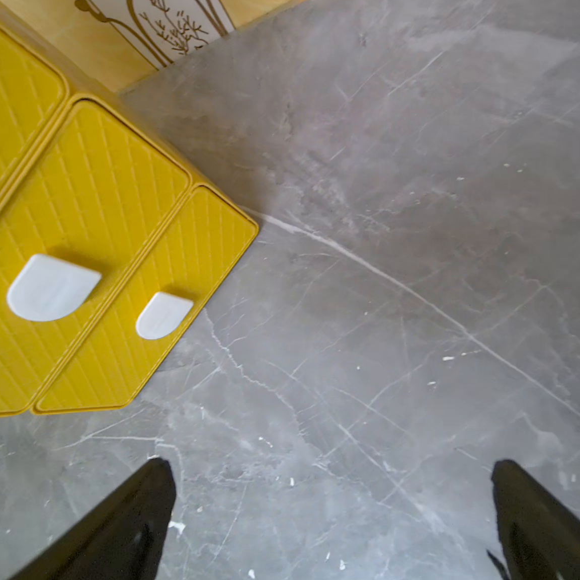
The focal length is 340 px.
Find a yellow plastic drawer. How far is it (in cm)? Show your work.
Location: (205, 241)
Opposite edges: (78, 410), (230, 205)
Apparent span = sqrt((230 - 78)^2 + (410 - 205)^2) = 255 px
True span: about 18.3 cm
Distance from the camera = focal length * true span / apparent span = 340 * 18.3 / 255 = 24.4 cm
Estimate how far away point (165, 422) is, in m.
0.275
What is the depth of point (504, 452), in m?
0.185
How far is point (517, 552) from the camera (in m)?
0.083
